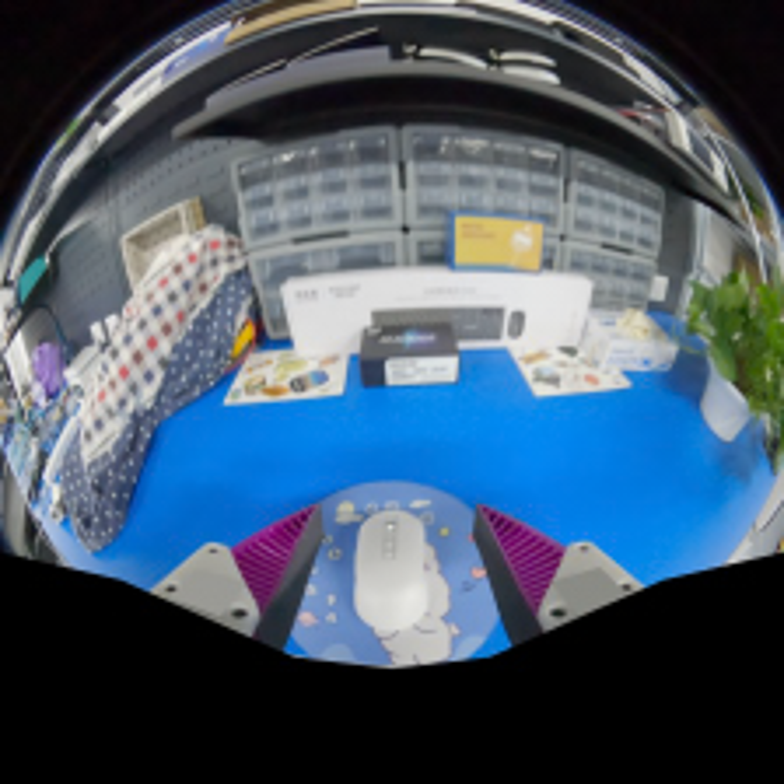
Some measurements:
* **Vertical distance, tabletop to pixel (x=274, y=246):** 198 mm
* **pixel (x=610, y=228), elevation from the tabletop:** 238 mm
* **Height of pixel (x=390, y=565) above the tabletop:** 30 mm
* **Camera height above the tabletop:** 287 mm
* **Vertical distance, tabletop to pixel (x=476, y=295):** 102 mm
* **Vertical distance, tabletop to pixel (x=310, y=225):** 224 mm
